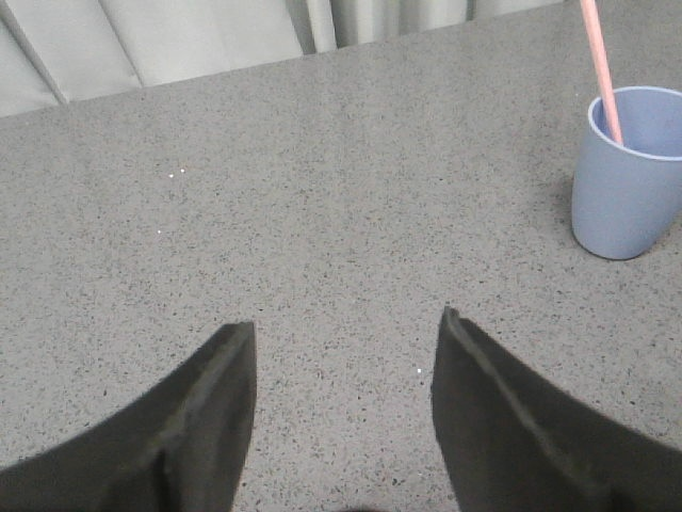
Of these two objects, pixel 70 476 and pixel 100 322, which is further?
pixel 100 322

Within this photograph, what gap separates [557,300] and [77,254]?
381 millimetres

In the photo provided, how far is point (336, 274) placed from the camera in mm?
400

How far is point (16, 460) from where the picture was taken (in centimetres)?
32.3

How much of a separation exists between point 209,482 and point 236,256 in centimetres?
34.4

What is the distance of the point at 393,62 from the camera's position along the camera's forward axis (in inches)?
24.05

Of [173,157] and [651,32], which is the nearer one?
[173,157]

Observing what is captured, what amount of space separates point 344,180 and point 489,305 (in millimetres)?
177

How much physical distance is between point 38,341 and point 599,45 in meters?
0.431

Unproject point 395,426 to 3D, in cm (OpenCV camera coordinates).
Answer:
(3.2, 11.7, 31.6)

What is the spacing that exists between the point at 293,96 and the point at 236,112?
0.066 metres

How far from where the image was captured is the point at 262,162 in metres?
0.504

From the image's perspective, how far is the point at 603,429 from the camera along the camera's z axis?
0.073 metres

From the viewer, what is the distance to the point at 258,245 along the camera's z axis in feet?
1.407

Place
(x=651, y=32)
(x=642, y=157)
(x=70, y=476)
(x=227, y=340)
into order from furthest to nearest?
1. (x=651, y=32)
2. (x=642, y=157)
3. (x=227, y=340)
4. (x=70, y=476)

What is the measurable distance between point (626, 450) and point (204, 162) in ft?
1.596

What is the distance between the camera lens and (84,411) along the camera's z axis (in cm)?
34.2

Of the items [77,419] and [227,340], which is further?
[77,419]

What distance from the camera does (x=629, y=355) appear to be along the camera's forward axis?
334 mm

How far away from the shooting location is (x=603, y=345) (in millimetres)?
341

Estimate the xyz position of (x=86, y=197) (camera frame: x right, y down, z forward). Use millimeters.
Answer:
(-238, -32, 492)

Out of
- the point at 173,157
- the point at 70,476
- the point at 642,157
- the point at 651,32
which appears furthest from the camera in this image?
the point at 651,32

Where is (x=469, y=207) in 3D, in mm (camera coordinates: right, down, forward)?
(107, -21, 438)
